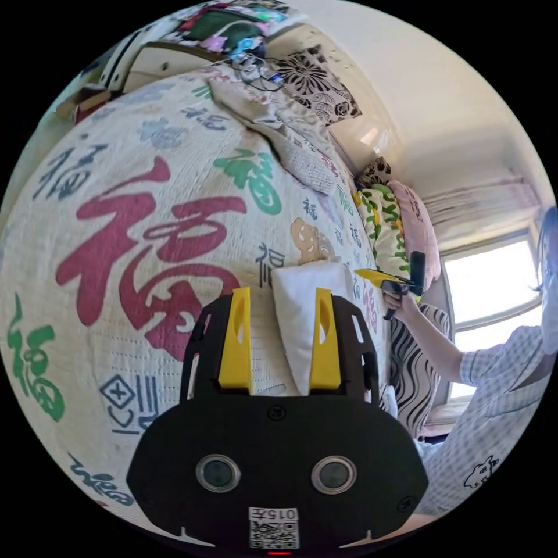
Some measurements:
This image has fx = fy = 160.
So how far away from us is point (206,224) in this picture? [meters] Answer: About 0.184 m
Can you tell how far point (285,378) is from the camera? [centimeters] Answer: About 22.5 cm
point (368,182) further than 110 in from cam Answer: No
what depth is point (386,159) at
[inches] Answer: About 45.7 in
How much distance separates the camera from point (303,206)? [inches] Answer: About 15.3 in
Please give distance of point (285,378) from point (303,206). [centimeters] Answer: About 38.2 cm
